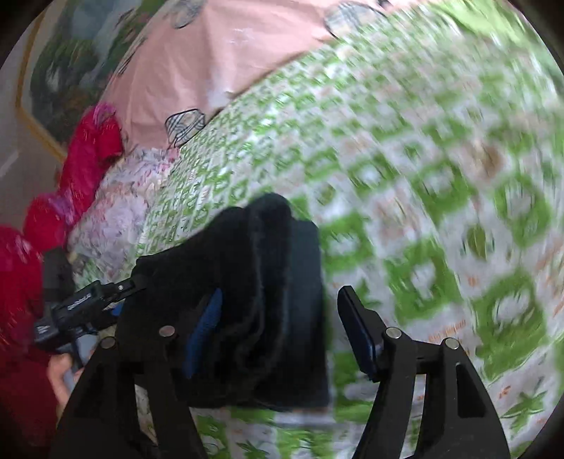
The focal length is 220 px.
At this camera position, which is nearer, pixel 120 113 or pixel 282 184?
pixel 282 184

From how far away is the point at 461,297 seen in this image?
0.240ft

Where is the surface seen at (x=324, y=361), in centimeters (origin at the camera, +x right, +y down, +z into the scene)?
(2.5, 7.1, 10.5)

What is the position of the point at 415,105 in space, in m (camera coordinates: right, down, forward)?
(0.134, -0.128, 0.157)

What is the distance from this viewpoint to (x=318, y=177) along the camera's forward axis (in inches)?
7.49

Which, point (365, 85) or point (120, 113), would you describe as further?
point (120, 113)

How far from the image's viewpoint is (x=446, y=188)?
4.07 inches

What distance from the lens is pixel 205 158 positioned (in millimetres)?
413

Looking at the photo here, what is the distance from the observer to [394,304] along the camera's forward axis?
9.9 cm

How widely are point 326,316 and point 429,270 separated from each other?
0.066m

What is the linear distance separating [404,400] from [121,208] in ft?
2.182

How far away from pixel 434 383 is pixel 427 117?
0.195 m

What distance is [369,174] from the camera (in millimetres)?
153

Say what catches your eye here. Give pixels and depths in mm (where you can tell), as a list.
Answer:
- floral pillow [116, 219]: 470 mm
- pants [268, 282]

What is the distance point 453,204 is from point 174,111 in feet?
2.094

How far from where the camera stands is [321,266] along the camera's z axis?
0.145 meters

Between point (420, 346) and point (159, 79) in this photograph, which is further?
point (159, 79)

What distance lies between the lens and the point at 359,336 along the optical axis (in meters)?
0.078
